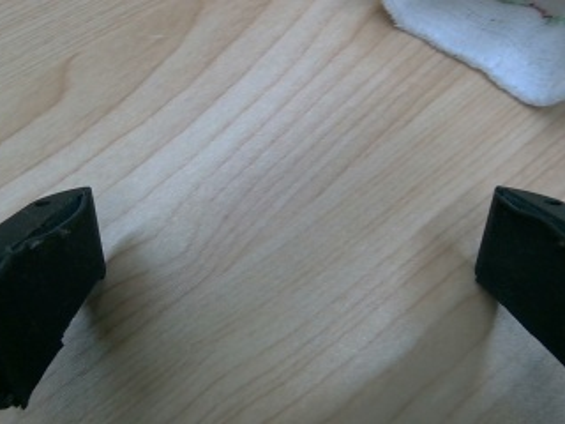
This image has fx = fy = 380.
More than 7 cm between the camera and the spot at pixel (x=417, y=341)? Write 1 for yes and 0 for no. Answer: 1
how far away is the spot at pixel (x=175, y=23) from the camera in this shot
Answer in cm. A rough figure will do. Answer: In camera coordinates, the spot at pixel (x=175, y=23) has a depth of 12 cm.
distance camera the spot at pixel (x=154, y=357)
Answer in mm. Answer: Seen from the camera, the spot at pixel (x=154, y=357) lies at a depth of 86 mm.
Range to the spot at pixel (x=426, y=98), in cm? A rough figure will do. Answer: The spot at pixel (x=426, y=98) appears at a camera distance of 12 cm.
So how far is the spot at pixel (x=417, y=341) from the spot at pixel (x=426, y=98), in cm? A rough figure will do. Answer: The segment joining the spot at pixel (x=417, y=341) and the spot at pixel (x=426, y=98) has a length of 7 cm.
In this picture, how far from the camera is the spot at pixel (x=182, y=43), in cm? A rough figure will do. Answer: From the lens, the spot at pixel (x=182, y=43) is about 12 cm away.
